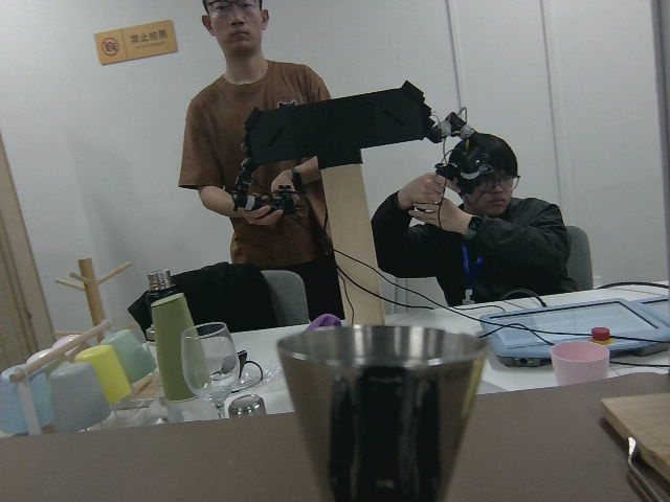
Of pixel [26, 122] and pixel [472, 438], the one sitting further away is pixel [26, 122].
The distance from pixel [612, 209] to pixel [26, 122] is 295.3 centimeters.
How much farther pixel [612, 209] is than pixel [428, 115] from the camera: 126.5 centimeters.
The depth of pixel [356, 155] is 112.1 centimeters.
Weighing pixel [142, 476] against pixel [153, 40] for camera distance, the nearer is pixel [142, 476].
